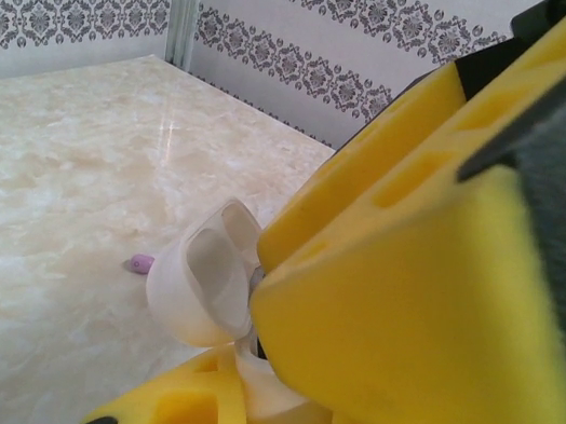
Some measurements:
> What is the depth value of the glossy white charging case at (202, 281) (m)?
0.075
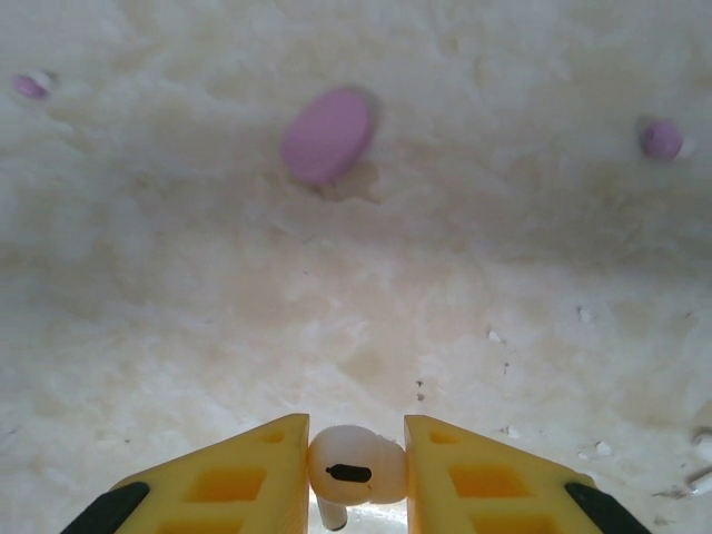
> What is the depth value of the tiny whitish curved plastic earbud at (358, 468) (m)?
0.080
